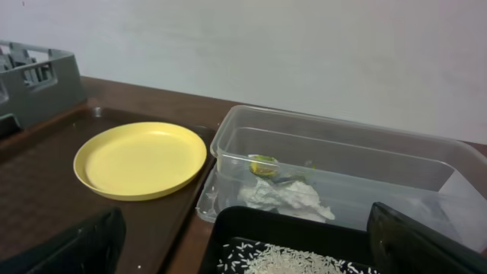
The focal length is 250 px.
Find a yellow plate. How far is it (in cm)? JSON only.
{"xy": [139, 160], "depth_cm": 37.9}
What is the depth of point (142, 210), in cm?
30.2
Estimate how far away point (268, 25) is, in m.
0.52
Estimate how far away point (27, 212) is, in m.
0.28
